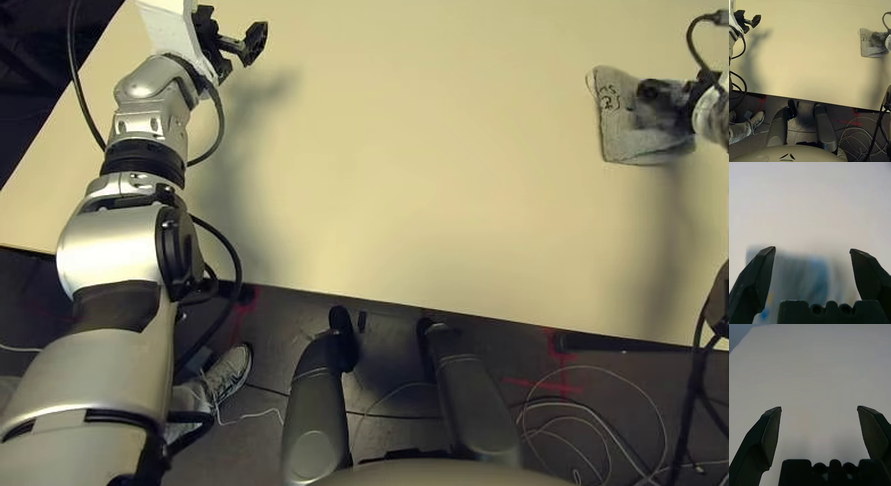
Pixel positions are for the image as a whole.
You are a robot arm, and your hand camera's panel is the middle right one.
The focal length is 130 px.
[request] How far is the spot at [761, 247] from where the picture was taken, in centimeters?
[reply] The spot at [761, 247] sits about 19.7 centimeters away.
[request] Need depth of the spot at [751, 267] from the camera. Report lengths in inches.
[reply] I'd estimate 3.2 inches.
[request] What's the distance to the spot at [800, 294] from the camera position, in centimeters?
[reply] That's 17.2 centimeters.
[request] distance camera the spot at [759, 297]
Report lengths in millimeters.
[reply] About 75 millimeters.
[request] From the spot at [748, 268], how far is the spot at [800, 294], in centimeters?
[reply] 10.9 centimeters or so.
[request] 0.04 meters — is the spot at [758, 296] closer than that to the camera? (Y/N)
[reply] N
